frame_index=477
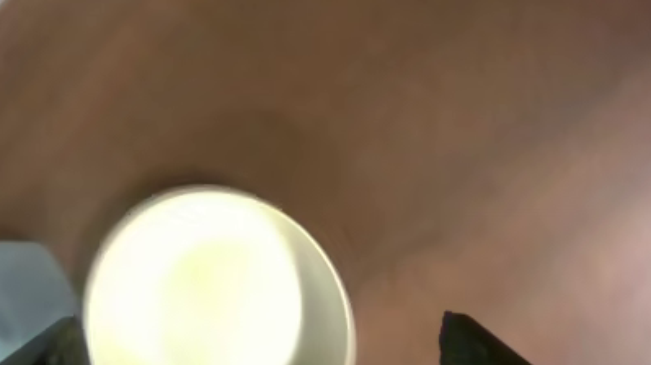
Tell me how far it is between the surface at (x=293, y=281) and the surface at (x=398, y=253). 8.3 cm
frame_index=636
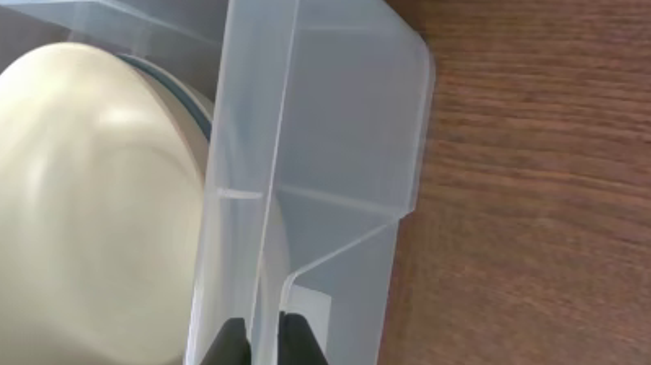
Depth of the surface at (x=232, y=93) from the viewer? 10.0 cm
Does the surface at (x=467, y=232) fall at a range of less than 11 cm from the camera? no
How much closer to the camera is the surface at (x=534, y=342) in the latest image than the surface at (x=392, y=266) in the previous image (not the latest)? 20.3 cm
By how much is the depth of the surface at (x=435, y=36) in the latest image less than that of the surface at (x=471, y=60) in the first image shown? 18.0 cm
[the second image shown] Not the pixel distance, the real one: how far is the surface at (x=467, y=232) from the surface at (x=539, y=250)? 2.5 cm
